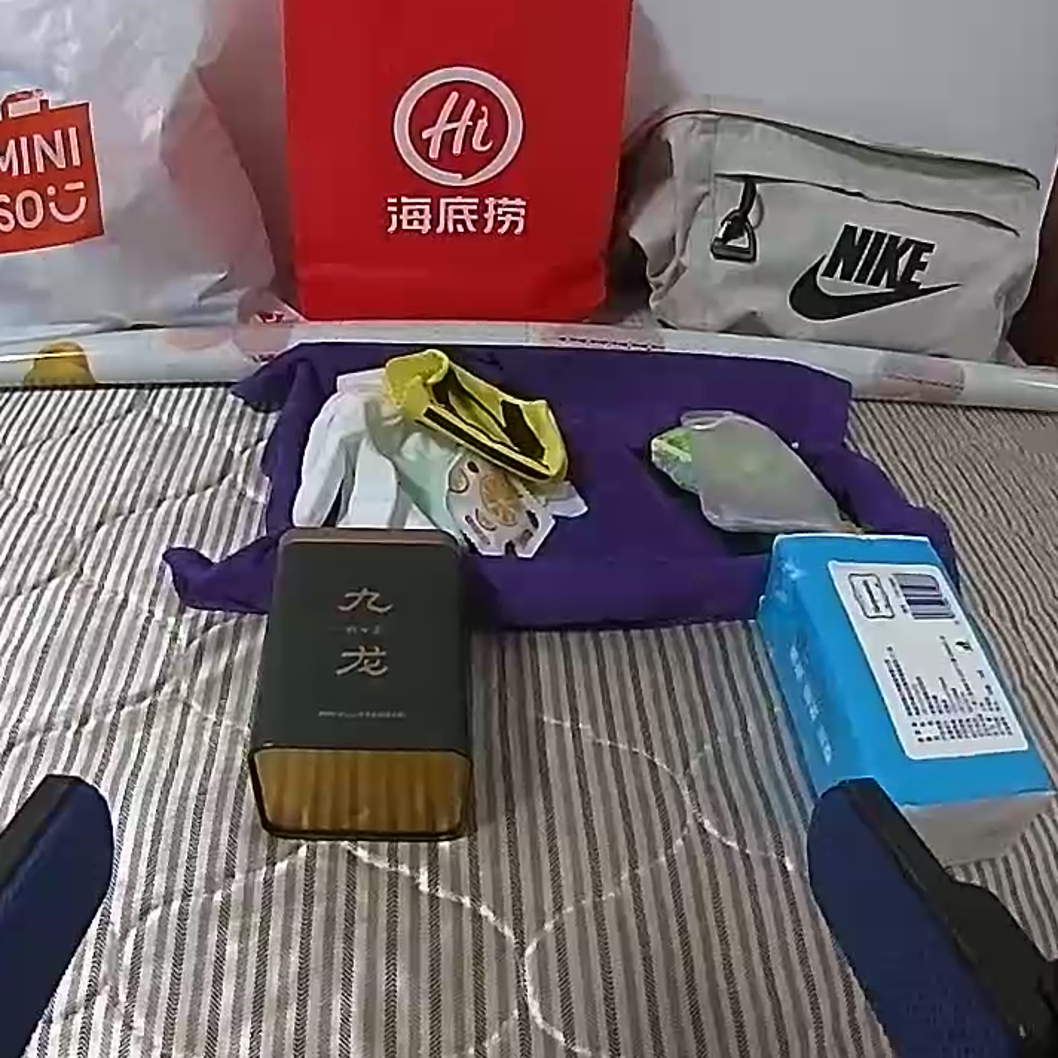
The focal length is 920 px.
i wonder if the dark tea tin is wider than 19 centimetres Answer: no
what depth is the striped mattress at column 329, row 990 at
In cm, please. Answer in a sentence. Answer: The distance from the camera to the striped mattress is 30.0 centimetres.
Say which is nearer to the lens: the Miniso bag or the blue box. Answer in a sentence. Answer: Of the Miniso bag and the blue box, the lower depth value goes to the blue box.
